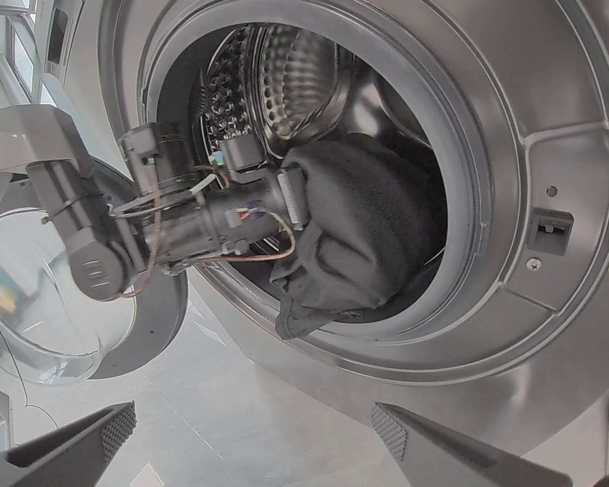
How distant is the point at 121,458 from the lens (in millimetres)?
419

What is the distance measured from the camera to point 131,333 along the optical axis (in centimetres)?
33.7

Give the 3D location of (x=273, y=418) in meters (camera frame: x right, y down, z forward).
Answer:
(-0.053, 0.378, 0.482)

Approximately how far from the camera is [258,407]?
511mm

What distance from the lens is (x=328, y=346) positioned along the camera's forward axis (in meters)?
0.309

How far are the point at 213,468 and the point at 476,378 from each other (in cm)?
53.7

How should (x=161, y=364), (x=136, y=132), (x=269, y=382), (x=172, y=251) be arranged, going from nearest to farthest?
(x=136, y=132)
(x=172, y=251)
(x=269, y=382)
(x=161, y=364)

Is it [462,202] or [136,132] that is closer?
[462,202]

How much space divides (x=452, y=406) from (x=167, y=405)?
0.681 metres

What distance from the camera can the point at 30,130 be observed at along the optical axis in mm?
122

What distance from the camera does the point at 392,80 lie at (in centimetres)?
10.4

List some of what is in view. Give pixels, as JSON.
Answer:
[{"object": "garment", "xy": [366, 212]}]

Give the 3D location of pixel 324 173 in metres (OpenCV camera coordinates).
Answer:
(0.015, -0.050, 0.184)

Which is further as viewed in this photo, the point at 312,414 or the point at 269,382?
the point at 269,382

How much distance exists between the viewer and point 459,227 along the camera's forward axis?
13.2cm

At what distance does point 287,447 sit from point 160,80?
23.77 inches

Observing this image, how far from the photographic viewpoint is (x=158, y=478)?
376 millimetres

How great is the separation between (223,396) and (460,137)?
0.668 meters
